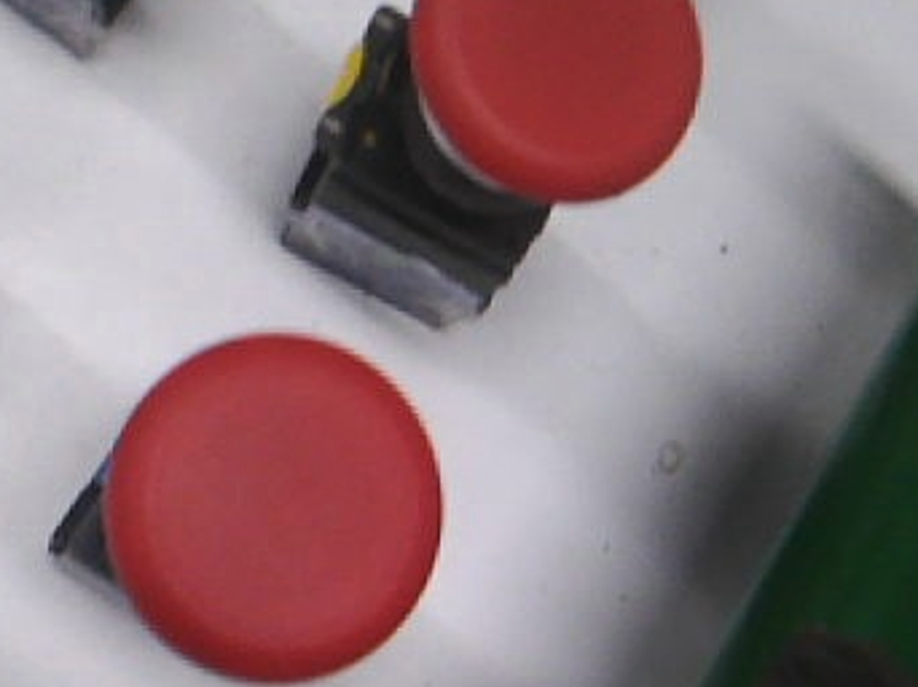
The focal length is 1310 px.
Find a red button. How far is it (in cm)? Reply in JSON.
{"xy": [275, 511], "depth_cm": 14.4}
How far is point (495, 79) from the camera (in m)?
0.16
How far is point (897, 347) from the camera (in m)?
0.19
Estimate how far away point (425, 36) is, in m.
0.16
